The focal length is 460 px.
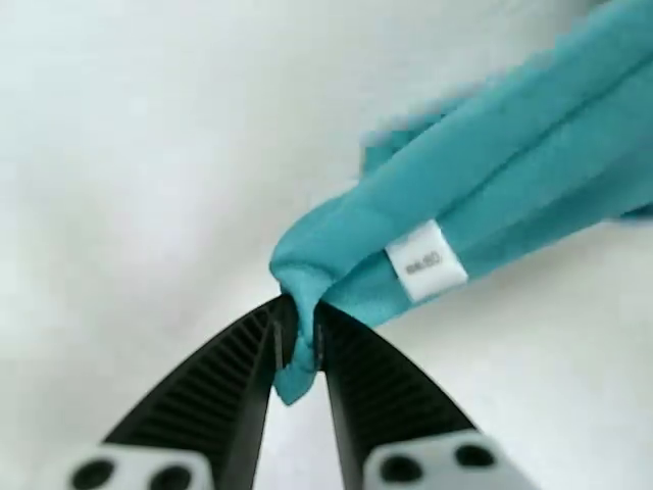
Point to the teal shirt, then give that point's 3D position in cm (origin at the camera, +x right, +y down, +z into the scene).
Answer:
(480, 226), at (5.2, -0.4, 14.7)

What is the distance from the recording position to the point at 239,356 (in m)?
0.105

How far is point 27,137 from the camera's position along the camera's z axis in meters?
0.213

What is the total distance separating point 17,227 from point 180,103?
0.105 m

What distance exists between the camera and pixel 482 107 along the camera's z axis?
5.15 inches

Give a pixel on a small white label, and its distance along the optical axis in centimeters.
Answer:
(425, 261), 14.7 centimeters

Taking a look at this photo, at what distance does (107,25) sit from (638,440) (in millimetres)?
289

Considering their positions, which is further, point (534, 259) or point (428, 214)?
point (534, 259)

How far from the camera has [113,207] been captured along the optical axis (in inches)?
8.53

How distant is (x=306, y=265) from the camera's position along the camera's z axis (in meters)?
0.142

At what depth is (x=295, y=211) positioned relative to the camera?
205 mm

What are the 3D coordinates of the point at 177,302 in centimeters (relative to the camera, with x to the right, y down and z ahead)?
(-6.6, 3.0, 22.1)

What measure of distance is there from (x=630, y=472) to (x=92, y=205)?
0.904 ft

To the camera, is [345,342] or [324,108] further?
[324,108]

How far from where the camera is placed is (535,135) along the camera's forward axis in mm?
135

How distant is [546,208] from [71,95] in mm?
196

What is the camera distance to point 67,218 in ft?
0.727

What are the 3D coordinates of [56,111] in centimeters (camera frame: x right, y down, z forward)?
(-11.5, -5.7, 20.7)

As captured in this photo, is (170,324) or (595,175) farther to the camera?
(170,324)
